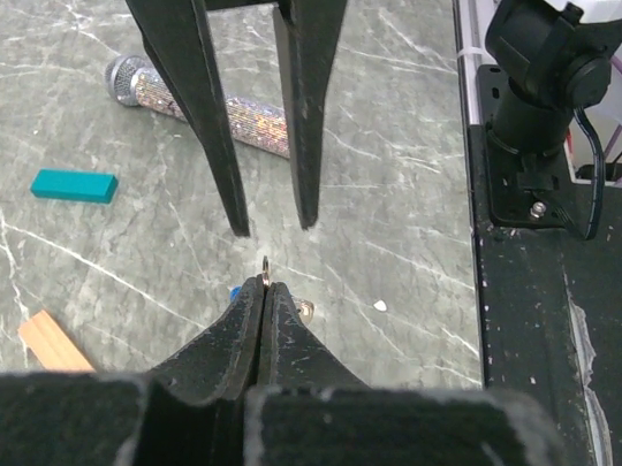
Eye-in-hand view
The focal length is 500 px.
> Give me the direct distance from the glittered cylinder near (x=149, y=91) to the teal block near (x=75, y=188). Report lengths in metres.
About 0.119 m apart.
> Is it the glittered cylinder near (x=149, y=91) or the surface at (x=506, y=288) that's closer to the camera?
The surface at (x=506, y=288) sits closer.
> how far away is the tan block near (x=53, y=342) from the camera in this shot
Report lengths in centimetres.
The depth is 36.0 cm.
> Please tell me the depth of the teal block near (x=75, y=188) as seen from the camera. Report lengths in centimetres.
About 44.4 cm from the camera.
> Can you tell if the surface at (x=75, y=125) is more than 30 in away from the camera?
no
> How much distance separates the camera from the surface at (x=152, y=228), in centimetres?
About 43.2 cm from the camera.
